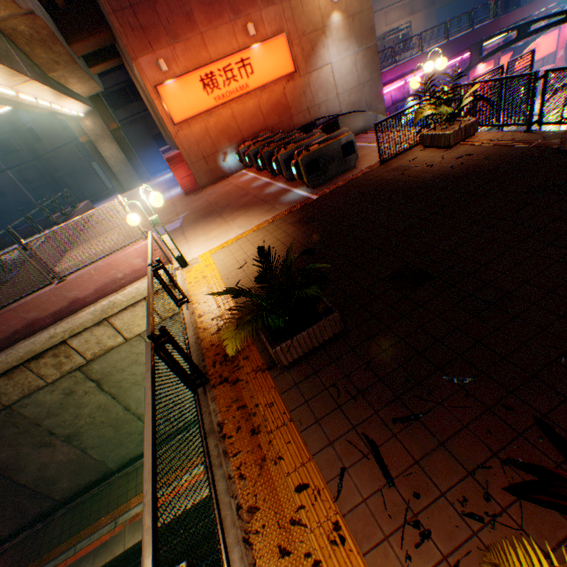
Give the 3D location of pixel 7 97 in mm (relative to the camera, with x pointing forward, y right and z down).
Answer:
(11172, -10875, -7314)

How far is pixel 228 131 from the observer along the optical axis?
573 inches

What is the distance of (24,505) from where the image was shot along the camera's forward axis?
32.1ft

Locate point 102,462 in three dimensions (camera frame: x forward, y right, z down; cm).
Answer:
(1029, -658, 651)

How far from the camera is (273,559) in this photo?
2.41 meters

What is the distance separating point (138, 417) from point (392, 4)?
5406cm

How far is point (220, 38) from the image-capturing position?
42.2 ft

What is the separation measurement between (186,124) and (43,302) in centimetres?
1044

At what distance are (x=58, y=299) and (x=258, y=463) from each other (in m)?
7.48

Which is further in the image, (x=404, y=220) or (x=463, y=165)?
(x=463, y=165)

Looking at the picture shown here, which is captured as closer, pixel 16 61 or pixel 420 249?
pixel 420 249

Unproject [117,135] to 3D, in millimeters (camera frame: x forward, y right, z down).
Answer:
(23750, -13916, -12357)

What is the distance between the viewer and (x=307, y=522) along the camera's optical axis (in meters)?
2.52

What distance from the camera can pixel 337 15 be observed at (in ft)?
46.7

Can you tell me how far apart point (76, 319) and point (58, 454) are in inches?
212

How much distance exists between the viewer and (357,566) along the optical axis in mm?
2209

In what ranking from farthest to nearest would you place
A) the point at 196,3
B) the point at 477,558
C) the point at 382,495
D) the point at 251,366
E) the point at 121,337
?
the point at 196,3 > the point at 121,337 > the point at 251,366 > the point at 382,495 > the point at 477,558

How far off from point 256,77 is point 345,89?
17.4 feet

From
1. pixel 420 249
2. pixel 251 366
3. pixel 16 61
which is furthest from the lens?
pixel 16 61

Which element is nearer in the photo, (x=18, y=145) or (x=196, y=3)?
(x=196, y=3)

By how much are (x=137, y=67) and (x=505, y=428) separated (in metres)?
16.5

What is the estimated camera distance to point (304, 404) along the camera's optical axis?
3441 millimetres

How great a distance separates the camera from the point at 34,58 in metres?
11.7
